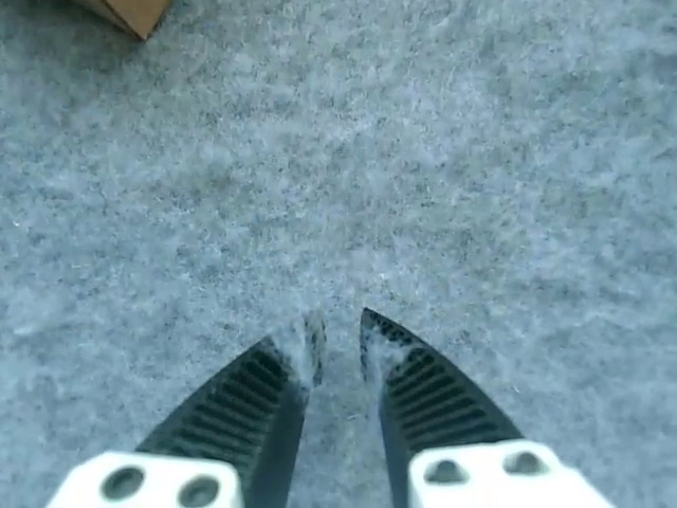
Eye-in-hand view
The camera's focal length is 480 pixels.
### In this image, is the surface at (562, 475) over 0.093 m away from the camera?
no

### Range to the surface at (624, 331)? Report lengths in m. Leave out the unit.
0.125

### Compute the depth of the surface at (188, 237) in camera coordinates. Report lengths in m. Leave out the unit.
0.139

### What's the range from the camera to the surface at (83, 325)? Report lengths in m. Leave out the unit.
0.141

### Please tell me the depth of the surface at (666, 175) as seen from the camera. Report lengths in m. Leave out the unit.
0.126

